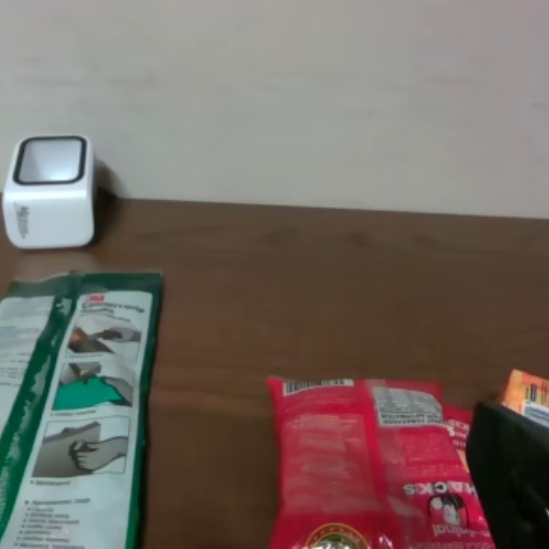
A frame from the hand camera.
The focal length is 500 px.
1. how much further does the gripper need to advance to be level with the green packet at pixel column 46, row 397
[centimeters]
18.1 cm
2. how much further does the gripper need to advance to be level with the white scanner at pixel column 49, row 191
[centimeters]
39.0 cm
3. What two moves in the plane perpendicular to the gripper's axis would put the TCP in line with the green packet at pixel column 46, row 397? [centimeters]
10.5 cm to the left and 13.2 cm down
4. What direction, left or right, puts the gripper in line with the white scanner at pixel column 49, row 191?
left
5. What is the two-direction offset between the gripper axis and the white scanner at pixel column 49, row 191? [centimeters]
15.5 cm to the left and 5.5 cm down
